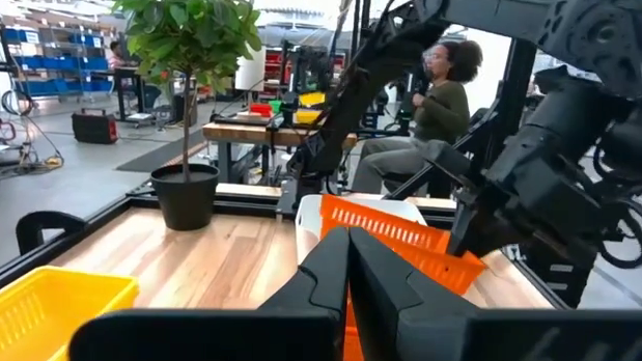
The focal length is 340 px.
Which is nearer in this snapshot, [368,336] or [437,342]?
[437,342]

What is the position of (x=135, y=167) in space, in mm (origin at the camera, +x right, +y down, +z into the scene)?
(-1920, -134, 3461)

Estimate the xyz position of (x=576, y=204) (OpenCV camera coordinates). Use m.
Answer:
(0.211, 0.020, 0.275)

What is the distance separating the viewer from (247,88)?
1.925m

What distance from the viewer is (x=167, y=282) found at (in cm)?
46.2

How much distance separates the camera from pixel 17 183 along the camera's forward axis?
2921 mm

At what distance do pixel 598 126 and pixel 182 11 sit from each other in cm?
49.2

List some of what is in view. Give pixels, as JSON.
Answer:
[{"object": "seated person", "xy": [438, 99]}, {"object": "raised basket", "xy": [402, 254]}]

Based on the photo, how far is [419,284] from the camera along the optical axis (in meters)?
0.066

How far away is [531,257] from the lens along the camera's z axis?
67.9cm

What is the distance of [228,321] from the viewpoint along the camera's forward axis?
3.4 cm

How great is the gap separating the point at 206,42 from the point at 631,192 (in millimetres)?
511

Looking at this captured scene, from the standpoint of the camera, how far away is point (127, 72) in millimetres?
4954

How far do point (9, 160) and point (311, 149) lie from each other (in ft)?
13.392

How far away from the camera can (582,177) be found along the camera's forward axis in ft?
0.942

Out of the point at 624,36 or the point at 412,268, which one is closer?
the point at 412,268

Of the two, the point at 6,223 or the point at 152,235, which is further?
the point at 6,223

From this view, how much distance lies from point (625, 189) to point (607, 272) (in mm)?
2678
